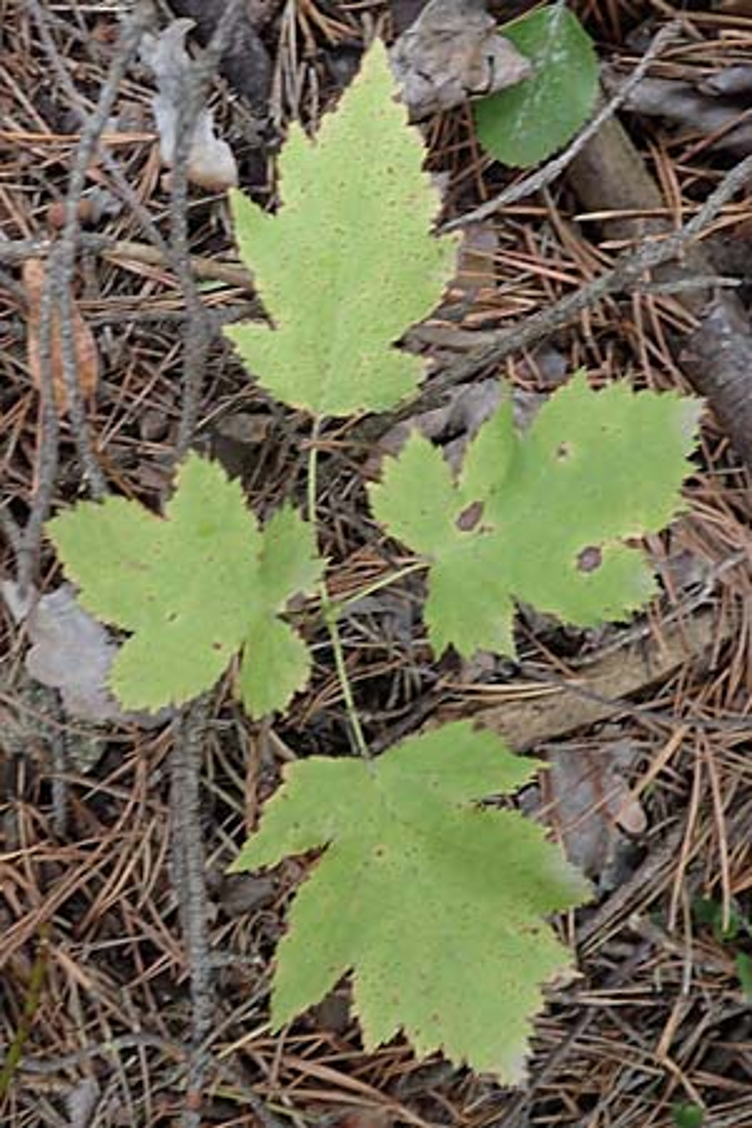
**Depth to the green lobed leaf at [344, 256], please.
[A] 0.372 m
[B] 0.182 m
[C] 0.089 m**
[A] 0.372 m

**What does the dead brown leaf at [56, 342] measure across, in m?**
0.013 m

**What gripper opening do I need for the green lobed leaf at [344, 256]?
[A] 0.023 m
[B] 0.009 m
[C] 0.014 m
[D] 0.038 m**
[D] 0.038 m

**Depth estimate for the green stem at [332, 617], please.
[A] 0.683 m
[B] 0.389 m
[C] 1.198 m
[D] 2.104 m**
[B] 0.389 m

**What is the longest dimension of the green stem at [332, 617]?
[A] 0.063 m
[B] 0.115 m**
[A] 0.063 m

